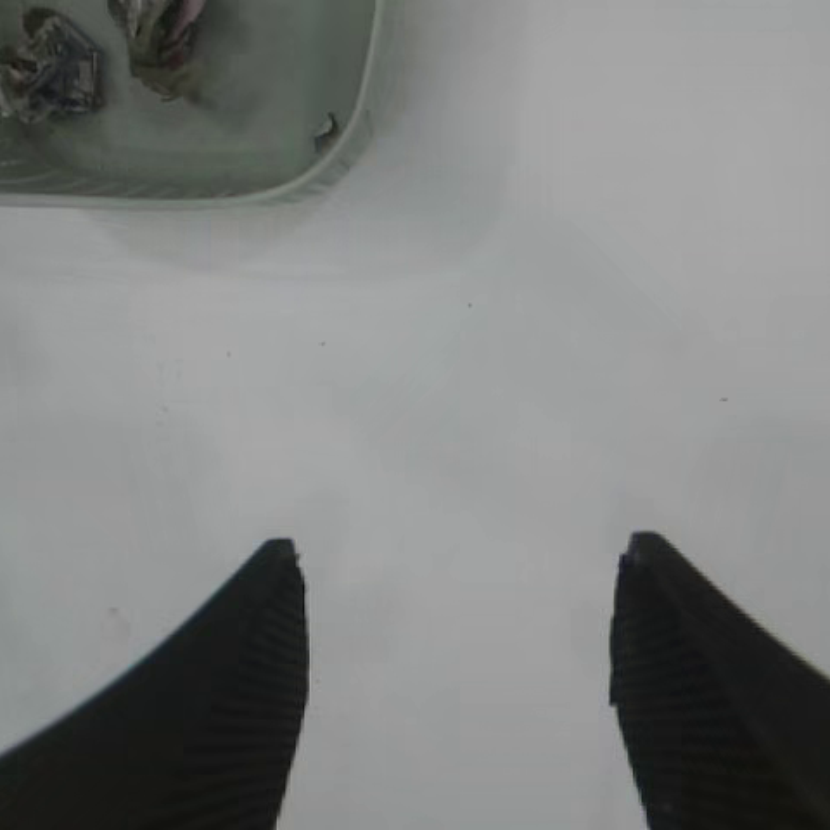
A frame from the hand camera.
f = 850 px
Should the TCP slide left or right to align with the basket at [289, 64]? Left.
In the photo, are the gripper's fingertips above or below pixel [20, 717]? Above.
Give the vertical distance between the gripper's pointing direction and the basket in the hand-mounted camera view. Up 0.051 m.
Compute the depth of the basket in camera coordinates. Around 0.302 m.
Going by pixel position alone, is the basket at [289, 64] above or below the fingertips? Above.
